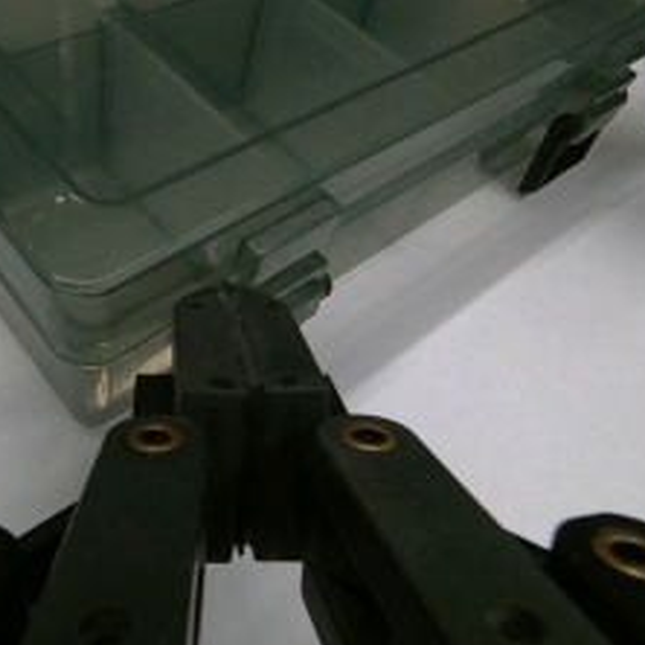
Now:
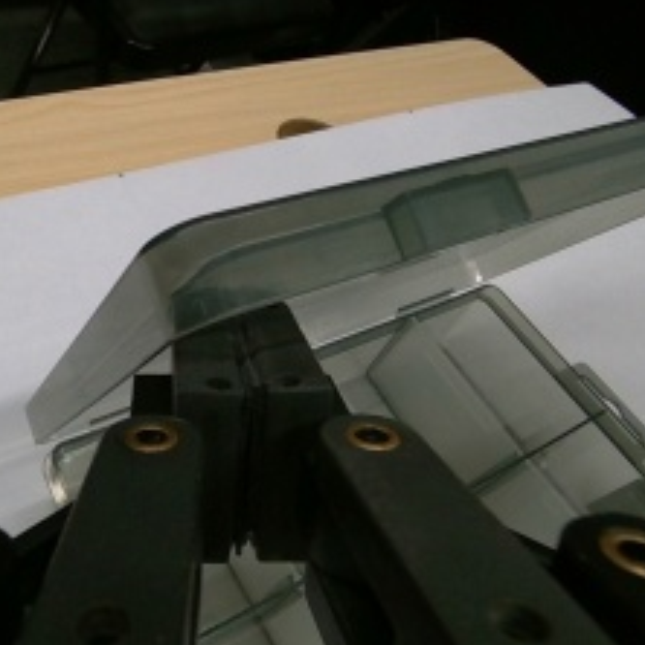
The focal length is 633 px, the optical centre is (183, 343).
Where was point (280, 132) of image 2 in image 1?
out of view
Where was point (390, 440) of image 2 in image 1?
on the gripper
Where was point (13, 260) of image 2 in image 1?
out of view
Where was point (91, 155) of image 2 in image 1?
out of view
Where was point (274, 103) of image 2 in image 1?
out of view
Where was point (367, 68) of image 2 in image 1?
out of view
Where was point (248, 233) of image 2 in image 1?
moved
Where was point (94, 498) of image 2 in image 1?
on the gripper
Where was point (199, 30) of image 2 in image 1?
out of view
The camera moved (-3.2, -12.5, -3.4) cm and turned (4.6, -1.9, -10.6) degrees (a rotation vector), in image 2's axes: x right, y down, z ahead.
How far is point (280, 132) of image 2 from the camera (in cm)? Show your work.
In image 1: out of view, so can't triangulate
Depth by eye ≈ 40.4 cm
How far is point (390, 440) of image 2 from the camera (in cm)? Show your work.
In image 1: it moves with the camera, so can't triangulate
Depth by eye ≈ 7.2 cm
